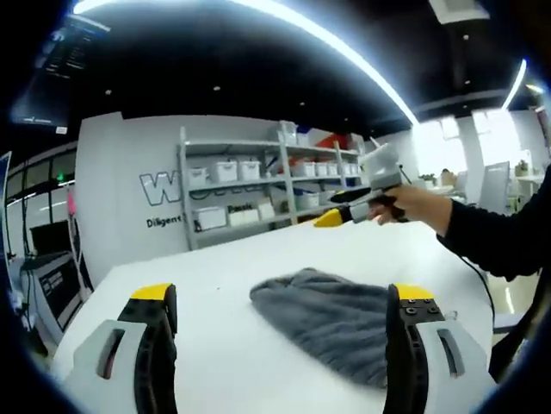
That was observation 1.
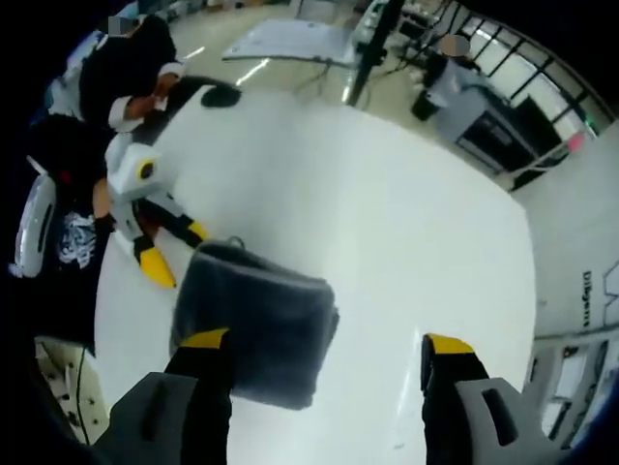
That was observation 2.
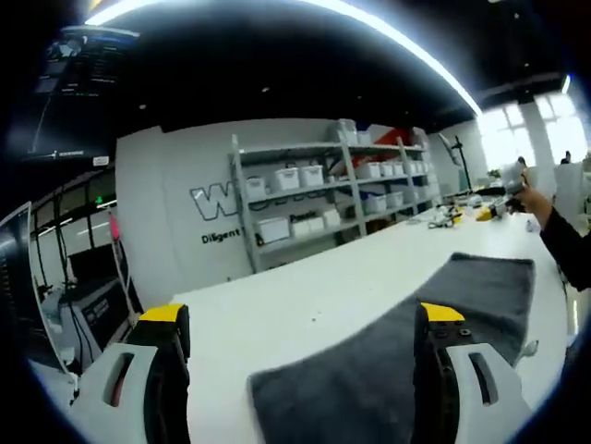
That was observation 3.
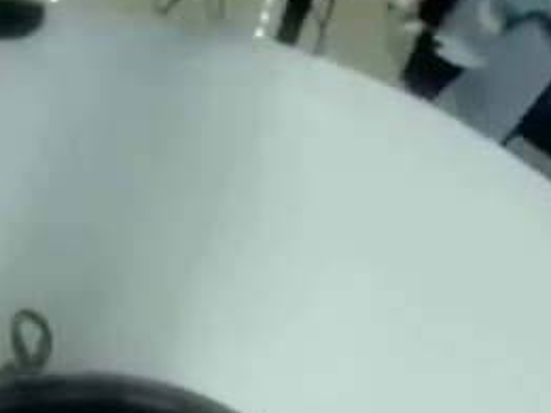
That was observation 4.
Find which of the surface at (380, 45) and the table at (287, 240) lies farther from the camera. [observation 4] the surface at (380, 45)
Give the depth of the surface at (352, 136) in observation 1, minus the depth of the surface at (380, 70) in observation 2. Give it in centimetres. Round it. 270 cm
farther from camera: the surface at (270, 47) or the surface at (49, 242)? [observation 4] the surface at (270, 47)
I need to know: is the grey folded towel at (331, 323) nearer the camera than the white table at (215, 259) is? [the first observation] yep
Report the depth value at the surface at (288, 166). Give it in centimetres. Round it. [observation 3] approximately 292 cm
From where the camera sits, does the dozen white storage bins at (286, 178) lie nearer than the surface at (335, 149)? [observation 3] yep
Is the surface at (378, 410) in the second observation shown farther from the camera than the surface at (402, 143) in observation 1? nope
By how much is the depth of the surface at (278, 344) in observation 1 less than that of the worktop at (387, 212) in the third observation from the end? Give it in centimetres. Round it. 12 cm
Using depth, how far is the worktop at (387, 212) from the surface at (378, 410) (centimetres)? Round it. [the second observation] approximately 34 cm
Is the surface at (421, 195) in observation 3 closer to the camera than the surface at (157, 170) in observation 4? nope
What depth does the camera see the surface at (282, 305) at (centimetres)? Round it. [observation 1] approximately 29 cm
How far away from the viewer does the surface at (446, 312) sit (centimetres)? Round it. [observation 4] approximately 33 cm
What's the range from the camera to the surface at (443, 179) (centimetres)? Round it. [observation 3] approximately 454 cm
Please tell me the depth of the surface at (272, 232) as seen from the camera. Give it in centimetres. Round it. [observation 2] approximately 29 cm
